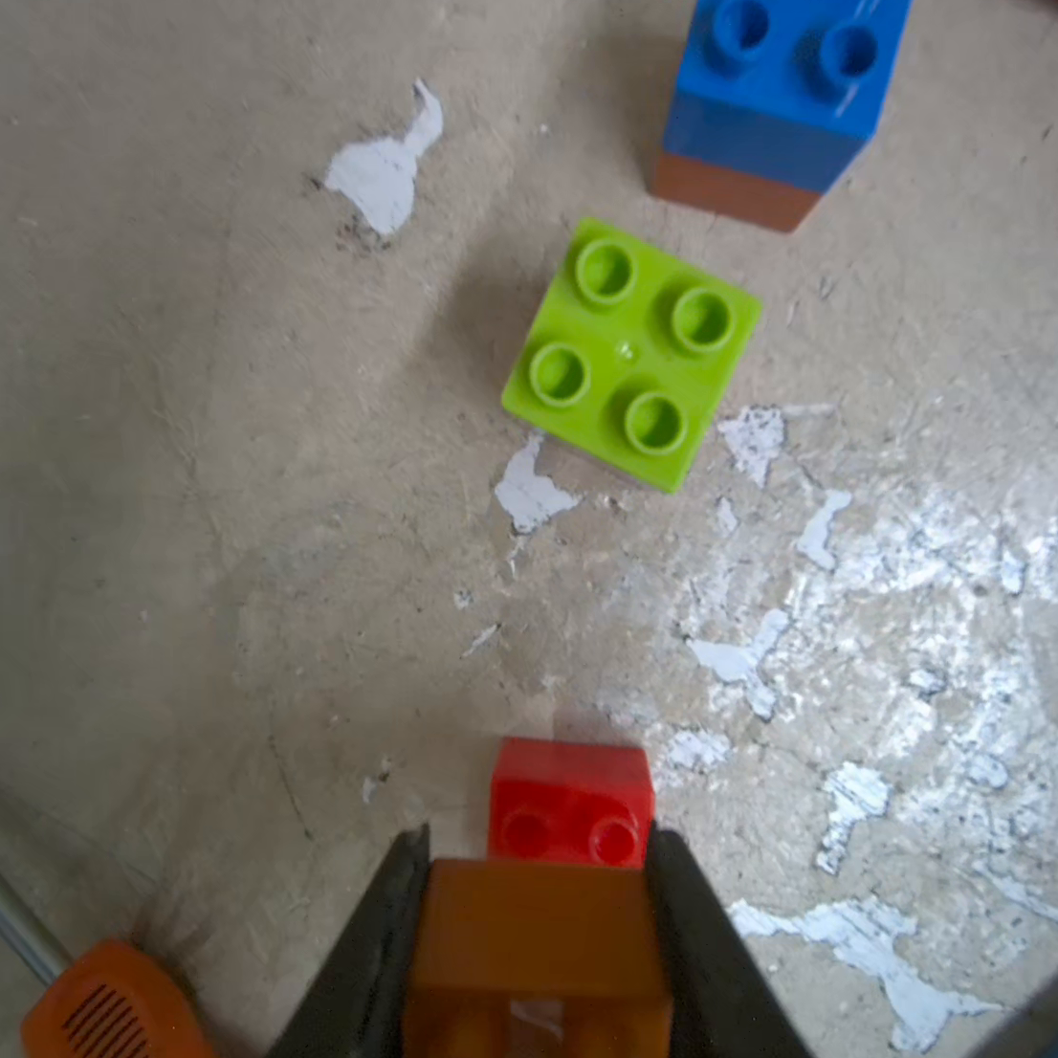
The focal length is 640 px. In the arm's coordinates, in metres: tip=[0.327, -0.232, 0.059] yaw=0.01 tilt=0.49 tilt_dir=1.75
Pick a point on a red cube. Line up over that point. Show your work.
Red cube: at (571, 792)
Going straight down, the gripper lands at: (543, 868)
Offset right in the picture: about 0.003 m
Offset up in the picture: about 0.000 m
Picture right, in the arm's axes = (cos(yaw), sin(yaw)) = (cos(0.01), sin(0.01)) = (1.000, 0.010)
Picture up, in the arm's axes = (-sin(yaw), cos(yaw)) = (-0.010, 1.000)
Move = offset right * picture right + offset up * picture up = 0.003 * (1.000, 0.010) + 0.000 * (-0.010, 1.000) = (0.003, 0.000) m
Goal = tip + move = (0.327, -0.232) + (0.003, 0.000) = (0.330, -0.232) m
Distance to move = sqrt(0.003^2 + 0.000^2) = 0.003 m
Lined up before moving (within 0.02 m)? 0.003 < 0.02, so yes
